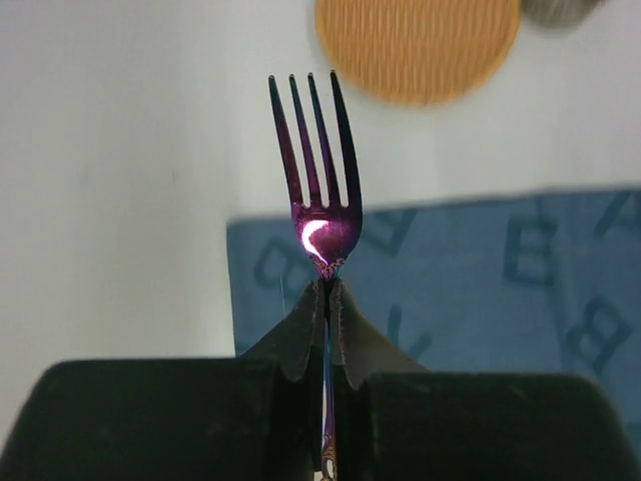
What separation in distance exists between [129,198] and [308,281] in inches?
7.24

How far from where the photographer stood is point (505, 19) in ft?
1.075

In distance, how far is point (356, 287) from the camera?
1.114ft

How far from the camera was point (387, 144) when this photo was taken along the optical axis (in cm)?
34.6

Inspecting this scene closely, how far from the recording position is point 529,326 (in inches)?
12.81

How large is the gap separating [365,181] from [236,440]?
325 mm

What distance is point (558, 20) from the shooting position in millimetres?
341

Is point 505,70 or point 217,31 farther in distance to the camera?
point 217,31

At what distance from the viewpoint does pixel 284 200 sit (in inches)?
13.74

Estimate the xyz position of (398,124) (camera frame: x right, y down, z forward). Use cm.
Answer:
(6.4, -10.3, 34.6)

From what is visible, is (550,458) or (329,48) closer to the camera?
(550,458)

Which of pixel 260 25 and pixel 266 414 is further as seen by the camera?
pixel 260 25

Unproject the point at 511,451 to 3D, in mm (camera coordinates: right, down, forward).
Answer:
(14, 16, 29)

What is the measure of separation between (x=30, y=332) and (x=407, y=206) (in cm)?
36.5

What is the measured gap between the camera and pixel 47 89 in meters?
0.374

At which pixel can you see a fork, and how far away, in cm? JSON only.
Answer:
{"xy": [327, 226], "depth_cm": 13.7}

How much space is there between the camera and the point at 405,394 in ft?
0.104

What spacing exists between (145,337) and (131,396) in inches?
14.15
